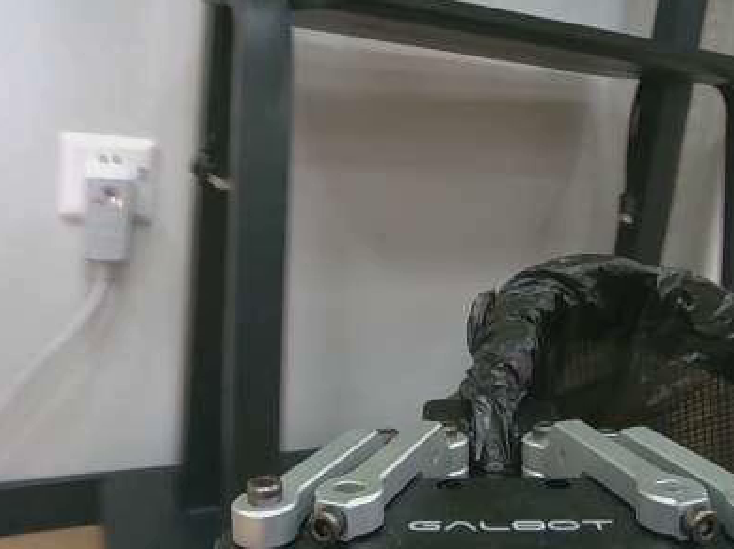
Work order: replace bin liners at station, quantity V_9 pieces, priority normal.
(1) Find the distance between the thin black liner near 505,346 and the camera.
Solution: about 22.8 cm
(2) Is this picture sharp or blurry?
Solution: Rather soft and blurry.
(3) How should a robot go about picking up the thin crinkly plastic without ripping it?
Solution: Pinch a gathered fold gently and lift slowly, since thin plastic tears easily.
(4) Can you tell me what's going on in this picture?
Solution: A gripper marked GALBOT is at a mesh bin lined with a black plastic bag, with a dark frame and a plugged-in wall outlet behind it.
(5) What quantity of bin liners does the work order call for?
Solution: The work order calls for V_9 pieces.
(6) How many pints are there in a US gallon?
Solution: There are eight pints in a US gallon.
